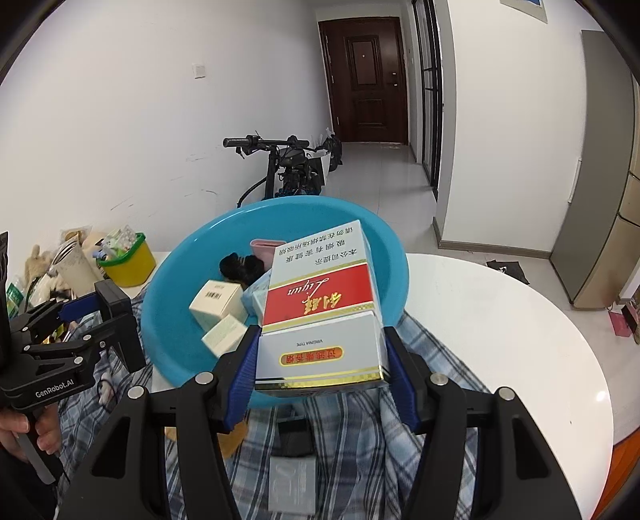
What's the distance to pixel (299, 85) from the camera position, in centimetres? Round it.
Somewhere near 205cm.
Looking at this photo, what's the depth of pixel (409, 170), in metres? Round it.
It's 2.60m away.
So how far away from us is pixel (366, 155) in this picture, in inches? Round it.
I'd say 124in.
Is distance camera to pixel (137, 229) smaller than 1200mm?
Yes
